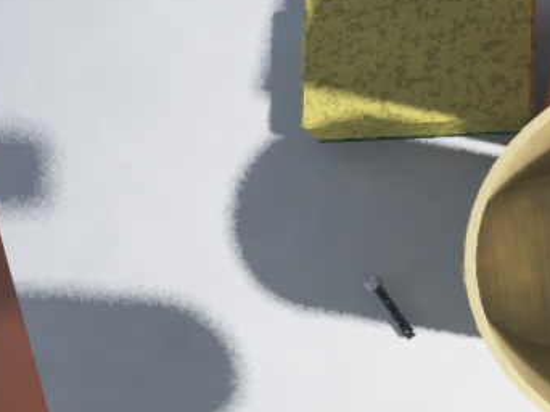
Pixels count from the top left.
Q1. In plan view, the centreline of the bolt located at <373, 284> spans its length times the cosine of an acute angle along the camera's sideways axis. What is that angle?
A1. 55 degrees.

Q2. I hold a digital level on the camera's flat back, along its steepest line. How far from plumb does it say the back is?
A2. 70 degrees.

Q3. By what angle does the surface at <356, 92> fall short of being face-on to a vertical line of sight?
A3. 0 degrees.

